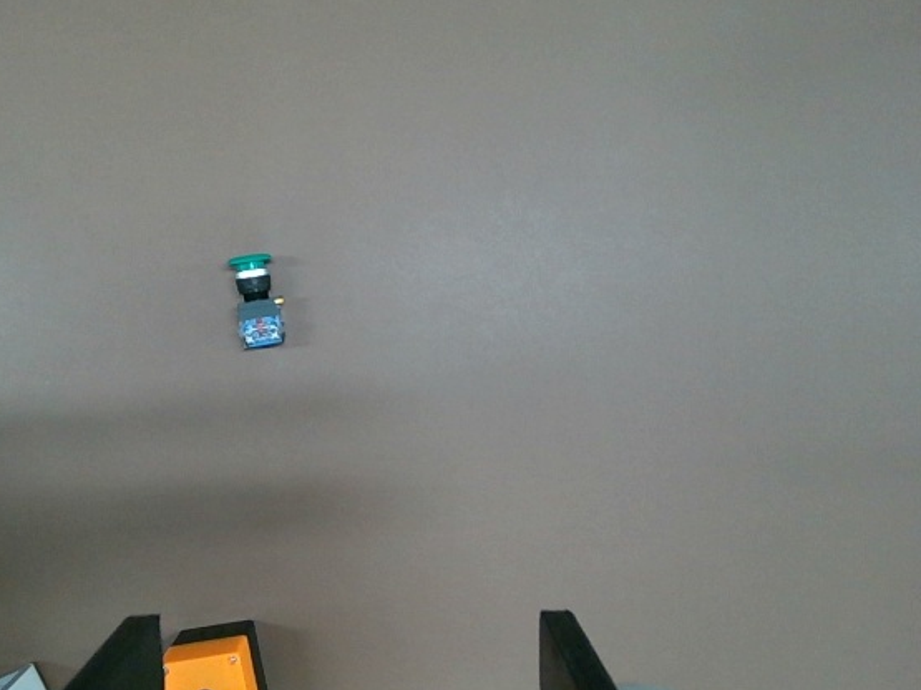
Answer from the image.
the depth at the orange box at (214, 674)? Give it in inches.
Approximately 21.3in.

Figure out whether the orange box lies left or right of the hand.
Left.

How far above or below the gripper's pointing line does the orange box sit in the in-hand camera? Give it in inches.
Down: 8.8in.

